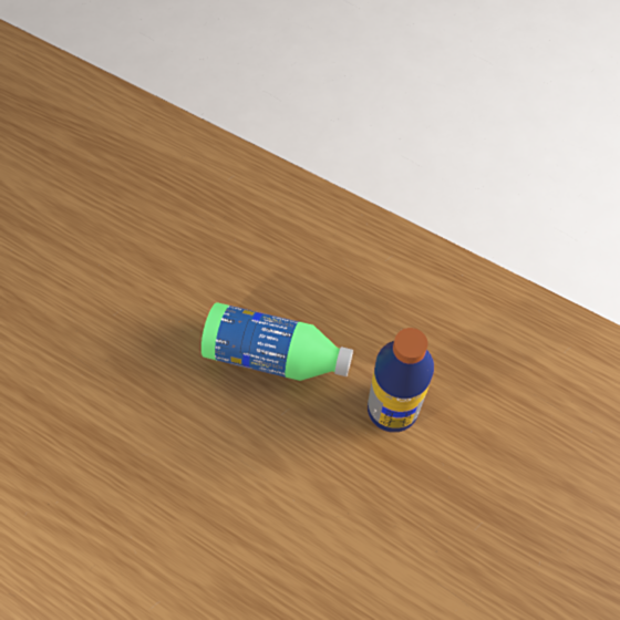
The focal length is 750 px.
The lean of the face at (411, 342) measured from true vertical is 90°.
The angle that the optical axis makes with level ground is 62°.
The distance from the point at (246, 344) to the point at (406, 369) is 189 mm.
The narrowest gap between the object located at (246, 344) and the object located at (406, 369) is 29 mm.
